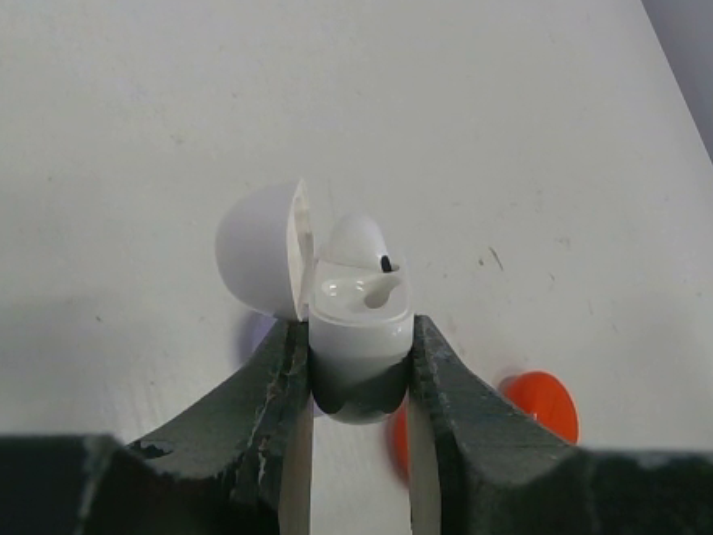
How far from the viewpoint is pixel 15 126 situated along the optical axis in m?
0.21

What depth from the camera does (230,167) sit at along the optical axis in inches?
10.62

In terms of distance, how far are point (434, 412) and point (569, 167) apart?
1.408 feet

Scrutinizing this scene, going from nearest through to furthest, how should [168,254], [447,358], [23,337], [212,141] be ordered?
[447,358], [23,337], [168,254], [212,141]

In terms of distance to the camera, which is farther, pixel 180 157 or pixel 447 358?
pixel 180 157

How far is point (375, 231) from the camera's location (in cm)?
13.9

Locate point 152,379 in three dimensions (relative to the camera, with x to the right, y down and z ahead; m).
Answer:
(-0.070, 0.038, 0.218)

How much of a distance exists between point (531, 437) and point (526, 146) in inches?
15.52

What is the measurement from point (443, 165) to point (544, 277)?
100mm

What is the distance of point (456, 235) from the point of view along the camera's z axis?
35.8 centimetres

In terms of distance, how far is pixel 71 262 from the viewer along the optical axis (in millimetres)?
213

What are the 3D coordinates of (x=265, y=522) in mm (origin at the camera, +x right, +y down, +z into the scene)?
(-9, 26, 66)

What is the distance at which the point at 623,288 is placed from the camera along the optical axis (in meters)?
0.47

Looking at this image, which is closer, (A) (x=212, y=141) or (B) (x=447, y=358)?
(B) (x=447, y=358)

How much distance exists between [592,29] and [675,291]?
268mm

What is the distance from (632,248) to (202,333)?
39.1 centimetres

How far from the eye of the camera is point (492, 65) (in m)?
0.45

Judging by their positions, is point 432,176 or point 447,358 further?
point 432,176

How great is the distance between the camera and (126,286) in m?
0.22

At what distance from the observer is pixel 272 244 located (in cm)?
12.0

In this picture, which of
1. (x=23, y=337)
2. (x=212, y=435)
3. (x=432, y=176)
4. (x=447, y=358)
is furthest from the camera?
(x=432, y=176)

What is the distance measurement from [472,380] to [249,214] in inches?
2.12

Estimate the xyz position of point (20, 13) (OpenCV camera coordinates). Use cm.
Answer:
(-12.3, -9.3, 22.9)
